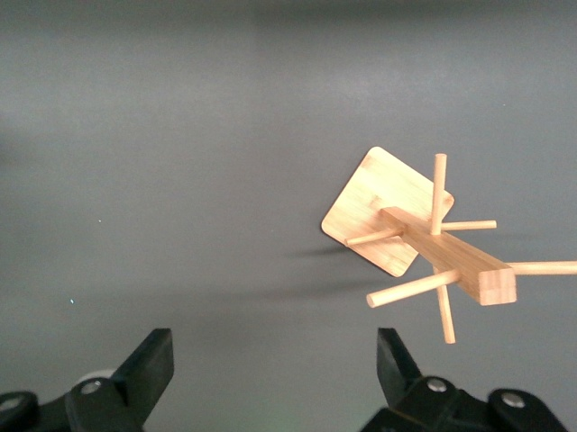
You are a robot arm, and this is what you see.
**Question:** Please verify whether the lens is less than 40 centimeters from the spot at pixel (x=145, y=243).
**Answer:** no

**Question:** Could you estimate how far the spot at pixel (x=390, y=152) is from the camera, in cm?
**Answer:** 56.1

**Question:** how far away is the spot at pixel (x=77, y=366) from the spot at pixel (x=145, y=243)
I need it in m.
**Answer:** 0.269

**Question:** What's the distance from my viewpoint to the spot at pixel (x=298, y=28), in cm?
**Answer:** 54.1

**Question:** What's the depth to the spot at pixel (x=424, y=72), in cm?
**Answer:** 54.4

